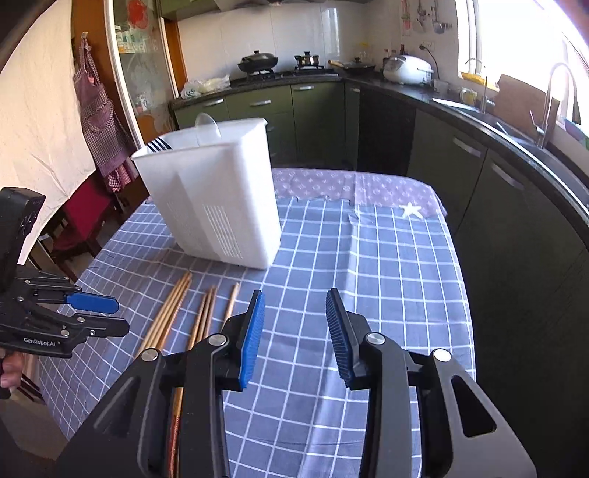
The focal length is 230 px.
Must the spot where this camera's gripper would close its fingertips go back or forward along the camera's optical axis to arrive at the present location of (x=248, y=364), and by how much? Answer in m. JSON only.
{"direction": "back", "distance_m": 0.059}

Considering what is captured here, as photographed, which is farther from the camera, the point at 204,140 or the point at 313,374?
the point at 204,140

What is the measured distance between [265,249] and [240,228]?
3.9 centimetres

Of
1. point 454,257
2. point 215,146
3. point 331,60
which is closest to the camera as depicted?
point 215,146

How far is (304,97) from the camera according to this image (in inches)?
55.49

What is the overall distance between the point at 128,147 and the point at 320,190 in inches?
47.55

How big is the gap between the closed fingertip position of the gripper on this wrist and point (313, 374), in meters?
0.095

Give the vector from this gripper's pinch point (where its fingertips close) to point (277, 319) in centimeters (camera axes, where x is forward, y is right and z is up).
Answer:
(9.1, -1.7, -4.1)

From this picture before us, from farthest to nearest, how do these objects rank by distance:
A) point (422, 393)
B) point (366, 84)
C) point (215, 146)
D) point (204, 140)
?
point (366, 84), point (204, 140), point (215, 146), point (422, 393)

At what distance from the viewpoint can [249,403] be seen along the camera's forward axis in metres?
0.161

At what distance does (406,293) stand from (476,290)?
634 mm

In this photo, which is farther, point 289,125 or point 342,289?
point 289,125

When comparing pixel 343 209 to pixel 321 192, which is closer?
pixel 343 209

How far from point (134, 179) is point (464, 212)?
165.3cm

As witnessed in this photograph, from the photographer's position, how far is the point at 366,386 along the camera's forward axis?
66mm

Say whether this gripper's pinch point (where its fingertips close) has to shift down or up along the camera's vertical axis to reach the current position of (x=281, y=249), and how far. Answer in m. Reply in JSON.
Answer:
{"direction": "up", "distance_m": 0.028}

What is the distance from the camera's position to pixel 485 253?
528 mm

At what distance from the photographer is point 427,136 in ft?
2.313

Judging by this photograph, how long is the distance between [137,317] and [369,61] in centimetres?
217.7

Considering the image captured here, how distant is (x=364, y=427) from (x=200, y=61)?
7.775 ft

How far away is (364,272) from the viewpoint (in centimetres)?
24.9

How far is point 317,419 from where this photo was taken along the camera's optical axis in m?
0.147

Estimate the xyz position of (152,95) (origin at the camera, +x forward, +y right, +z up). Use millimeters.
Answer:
(1029, -915, 958)

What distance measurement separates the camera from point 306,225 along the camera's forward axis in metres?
0.313

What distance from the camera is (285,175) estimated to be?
0.418 meters

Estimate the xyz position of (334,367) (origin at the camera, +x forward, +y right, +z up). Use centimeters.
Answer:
(18.0, 3.8, -11.2)

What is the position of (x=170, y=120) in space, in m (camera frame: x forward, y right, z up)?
(1.303, -0.895, 0.898)
